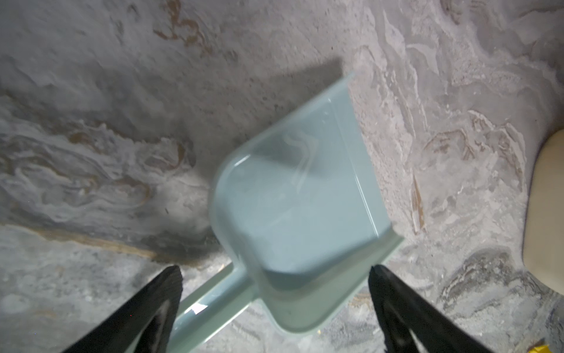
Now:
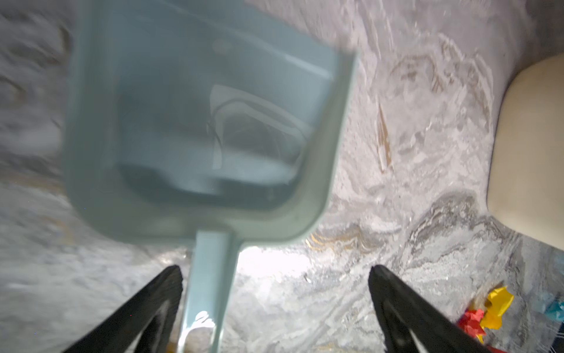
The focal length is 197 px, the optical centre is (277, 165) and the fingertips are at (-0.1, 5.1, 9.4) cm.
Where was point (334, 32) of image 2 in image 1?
[376, 121]
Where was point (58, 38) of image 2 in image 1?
[176, 150]
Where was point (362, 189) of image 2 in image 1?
[397, 250]
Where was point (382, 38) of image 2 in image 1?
[417, 121]
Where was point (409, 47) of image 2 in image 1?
[441, 125]
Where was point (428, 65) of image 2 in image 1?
[459, 137]
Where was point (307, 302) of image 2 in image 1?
out of view
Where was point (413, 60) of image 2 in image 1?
[445, 135]
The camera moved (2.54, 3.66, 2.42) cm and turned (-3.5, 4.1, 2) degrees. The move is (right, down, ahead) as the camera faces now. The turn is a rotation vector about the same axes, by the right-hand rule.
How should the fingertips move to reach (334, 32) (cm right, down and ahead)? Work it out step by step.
In image 1: (376, 121)
Lens distortion: small, but non-square pixels can throw off triangulation
Depth ≈ 12.4 cm
Right of the camera ≈ 3.6 cm
Down from the camera ≈ -7.8 cm
Offset = (right, down, depth) - fingertips = (3.6, -7.8, 12.4) - (-0.1, 5.1, 9.4) = (3.7, -12.9, 3.0) cm
Between the fingers? no
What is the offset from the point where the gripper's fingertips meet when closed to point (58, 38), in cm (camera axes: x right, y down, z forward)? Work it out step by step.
In image 1: (176, 150)
Lens distortion: small
Corrected for the turn = (176, 150) rotated by (3.5, -4.1, -2) degrees = (156, 141)
Parallax in y = 141 - 38 = 103 px
Pixels from centre = 141 - 165 = -24 px
Depth = (focal length * move down - pixels from centre * move ahead) / parallax = (197 * 3.66 - (-24) * 2.42) / 103 = (721.02 - (-58.08)) / 103 = 779.1 / 103 = 7.6 cm
Right of the camera ≈ -8.4 cm
Down from the camera ≈ -4.6 cm
Offset = (right, down, depth) - fingertips = (-8.4, -4.6, 7.6) - (-0.1, 5.1, 9.4) = (-8.3, -9.7, -1.8) cm
Between the fingers? no
